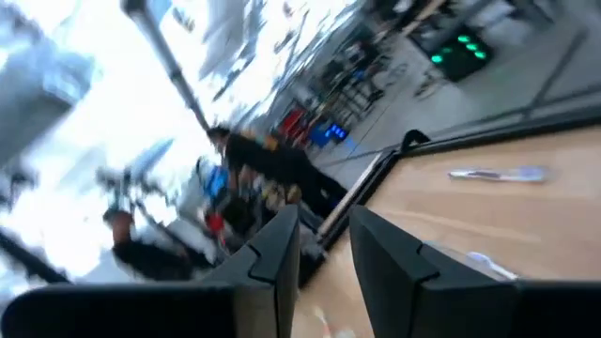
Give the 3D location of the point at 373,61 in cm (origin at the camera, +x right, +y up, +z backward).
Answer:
(130.6, 186.9, -537.3)

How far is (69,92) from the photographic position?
2459 mm

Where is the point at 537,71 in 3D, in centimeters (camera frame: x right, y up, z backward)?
(176.1, 70.4, -223.0)

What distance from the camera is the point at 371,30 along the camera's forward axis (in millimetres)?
5190

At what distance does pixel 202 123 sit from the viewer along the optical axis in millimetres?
4768

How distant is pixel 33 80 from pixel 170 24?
1.746 metres

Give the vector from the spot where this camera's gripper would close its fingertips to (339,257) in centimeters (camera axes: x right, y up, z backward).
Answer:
(7.8, -18.3, -56.7)

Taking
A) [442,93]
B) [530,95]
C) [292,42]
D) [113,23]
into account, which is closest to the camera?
[530,95]

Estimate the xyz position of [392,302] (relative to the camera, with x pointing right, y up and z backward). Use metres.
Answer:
(0.022, -0.032, -0.071)

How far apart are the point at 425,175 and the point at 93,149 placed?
4.038m

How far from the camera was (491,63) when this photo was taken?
10.073 ft

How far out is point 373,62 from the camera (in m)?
5.380

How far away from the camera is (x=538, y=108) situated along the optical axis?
193.8cm

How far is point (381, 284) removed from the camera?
77 mm

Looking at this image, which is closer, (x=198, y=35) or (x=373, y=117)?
(x=198, y=35)

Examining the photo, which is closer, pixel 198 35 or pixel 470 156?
pixel 470 156

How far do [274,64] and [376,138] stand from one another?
7.324 ft

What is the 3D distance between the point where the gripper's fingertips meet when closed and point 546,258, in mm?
287

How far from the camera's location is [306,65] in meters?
5.450

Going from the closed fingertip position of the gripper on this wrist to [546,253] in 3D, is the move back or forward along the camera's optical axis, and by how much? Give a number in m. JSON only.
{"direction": "forward", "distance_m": 0.176}

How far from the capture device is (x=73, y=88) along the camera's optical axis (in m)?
2.468

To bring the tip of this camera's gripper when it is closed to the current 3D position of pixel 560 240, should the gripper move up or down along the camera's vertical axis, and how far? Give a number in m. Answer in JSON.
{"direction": "down", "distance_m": 0.050}

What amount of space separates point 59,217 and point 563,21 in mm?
5655

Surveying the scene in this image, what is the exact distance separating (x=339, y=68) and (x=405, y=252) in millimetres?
5723

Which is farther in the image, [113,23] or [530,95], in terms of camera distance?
[113,23]

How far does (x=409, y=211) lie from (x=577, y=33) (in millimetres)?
2638

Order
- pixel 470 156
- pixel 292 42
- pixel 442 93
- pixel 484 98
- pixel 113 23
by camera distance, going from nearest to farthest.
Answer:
pixel 470 156 → pixel 113 23 → pixel 484 98 → pixel 442 93 → pixel 292 42
